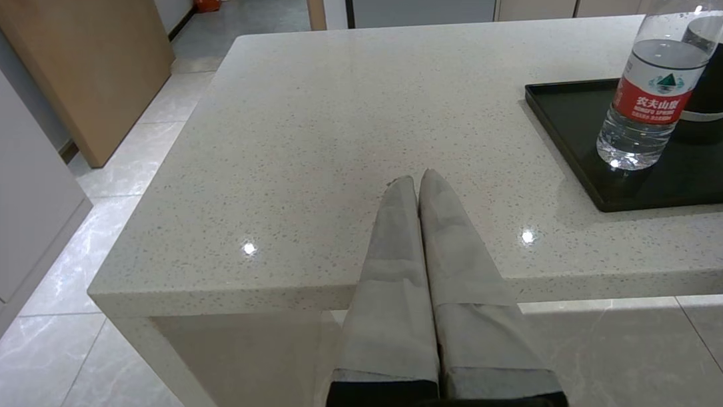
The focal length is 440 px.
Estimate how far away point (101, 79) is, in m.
1.700
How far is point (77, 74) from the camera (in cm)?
155.8
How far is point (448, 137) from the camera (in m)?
0.520
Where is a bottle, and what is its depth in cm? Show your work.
Position in the image: (683, 25)
Opposite edges: (632, 49), (696, 81)
Span in pixels = √((696 − 632)² + (81 − 49)²) = 72 px
True span ≈ 6.3 cm
Depth = focal length × true span ÷ span in pixels = 440 × 6.3 ÷ 72 = 38.5 cm
